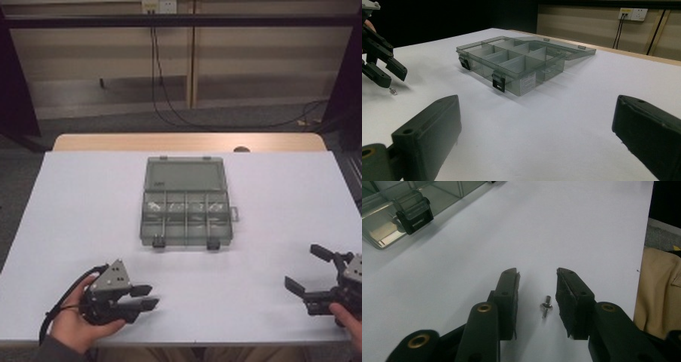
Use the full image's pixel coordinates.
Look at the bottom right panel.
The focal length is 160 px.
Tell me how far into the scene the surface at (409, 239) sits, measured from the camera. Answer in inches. 5.7 inches
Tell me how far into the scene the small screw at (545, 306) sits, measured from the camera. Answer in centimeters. 12.3 centimeters
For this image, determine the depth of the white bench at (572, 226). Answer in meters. 0.181 meters
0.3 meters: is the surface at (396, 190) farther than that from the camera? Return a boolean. false
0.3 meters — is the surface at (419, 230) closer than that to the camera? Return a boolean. true
